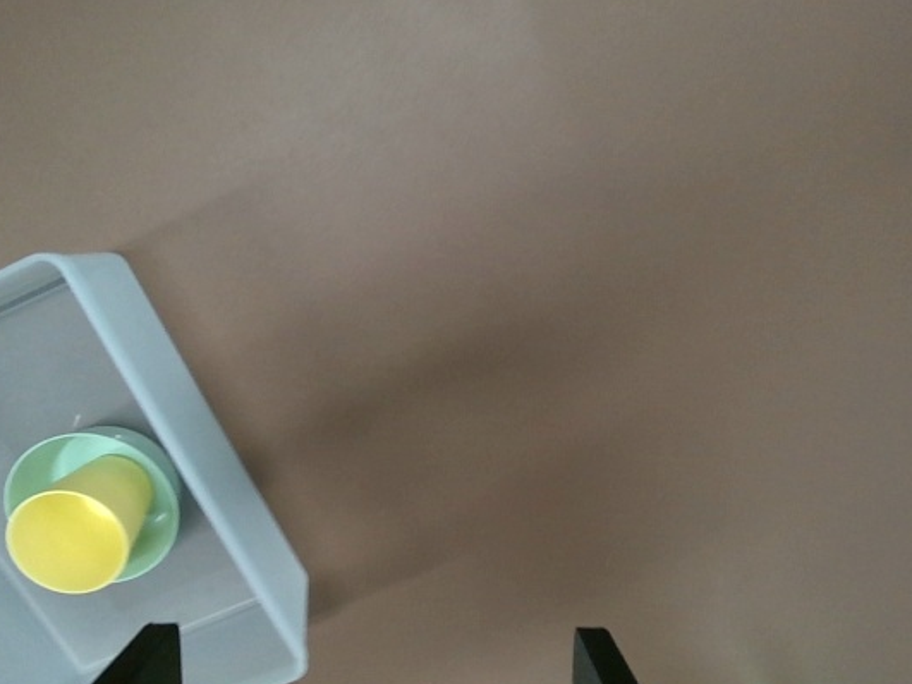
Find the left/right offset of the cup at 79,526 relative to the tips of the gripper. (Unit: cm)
Close to 21.7 cm to the left.
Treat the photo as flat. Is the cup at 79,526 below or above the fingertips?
The cup at 79,526 appears above the fingertips in the photo.
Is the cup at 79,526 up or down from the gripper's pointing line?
The gripper should go down.
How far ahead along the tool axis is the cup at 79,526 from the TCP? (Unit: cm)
The cup at 79,526 is 26.9 cm ahead.
